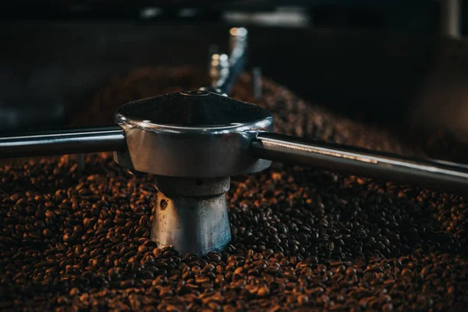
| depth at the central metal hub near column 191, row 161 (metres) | 0.78 |
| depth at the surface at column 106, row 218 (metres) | 0.89 |
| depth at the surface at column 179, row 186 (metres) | 0.81 |
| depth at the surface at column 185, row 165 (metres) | 0.78 |
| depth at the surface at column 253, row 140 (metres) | 0.80 |
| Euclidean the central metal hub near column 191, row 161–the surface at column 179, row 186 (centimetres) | 4 |
